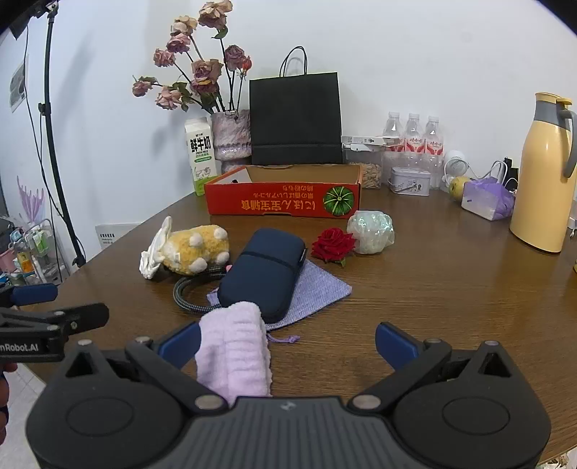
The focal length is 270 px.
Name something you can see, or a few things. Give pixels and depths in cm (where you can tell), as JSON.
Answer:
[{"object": "wrapped iridescent ball", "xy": [371, 231], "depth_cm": 35.2}, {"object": "tin", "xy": [411, 180], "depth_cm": 63.2}, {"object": "red cardboard box", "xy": [283, 200], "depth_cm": 51.5}, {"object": "navy pouch", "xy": [265, 271], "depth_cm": 28.2}, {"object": "yellow thermos", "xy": [545, 173]}, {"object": "yellow plush toy", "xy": [197, 249], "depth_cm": 30.3}]

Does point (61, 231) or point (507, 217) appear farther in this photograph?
point (61, 231)

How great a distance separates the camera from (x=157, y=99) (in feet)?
1.843

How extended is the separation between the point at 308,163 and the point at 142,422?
721mm

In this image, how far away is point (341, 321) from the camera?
0.262 metres

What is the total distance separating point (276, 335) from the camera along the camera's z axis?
25.0 cm

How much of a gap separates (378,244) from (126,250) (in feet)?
1.486

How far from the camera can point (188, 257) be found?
29.4cm

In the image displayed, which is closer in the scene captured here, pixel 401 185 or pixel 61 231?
pixel 401 185

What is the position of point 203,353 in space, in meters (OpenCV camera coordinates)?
(-0.064, 0.069, 0.184)

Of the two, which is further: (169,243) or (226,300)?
(169,243)

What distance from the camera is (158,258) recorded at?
0.296 metres

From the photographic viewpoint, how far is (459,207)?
0.558 m

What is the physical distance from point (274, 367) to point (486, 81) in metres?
0.954

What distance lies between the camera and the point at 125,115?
2.726ft

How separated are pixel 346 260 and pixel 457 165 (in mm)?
556

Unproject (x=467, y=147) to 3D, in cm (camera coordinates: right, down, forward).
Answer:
(55.9, -35.5, 65.0)

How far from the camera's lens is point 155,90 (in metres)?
0.766
